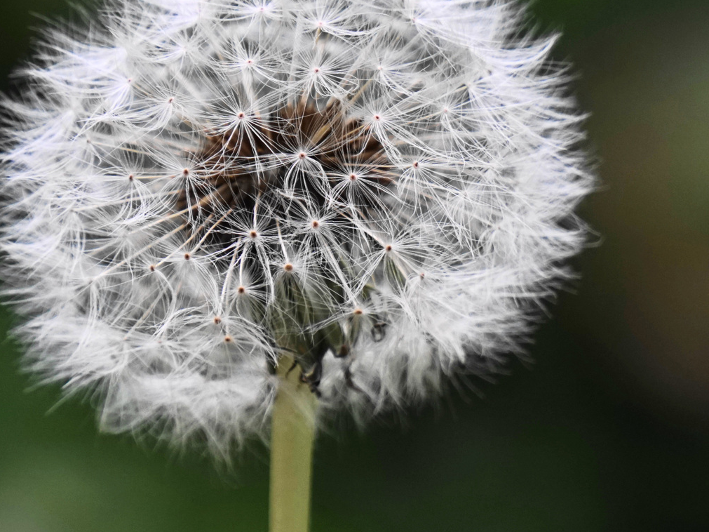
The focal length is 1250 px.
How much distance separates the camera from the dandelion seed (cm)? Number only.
8.6
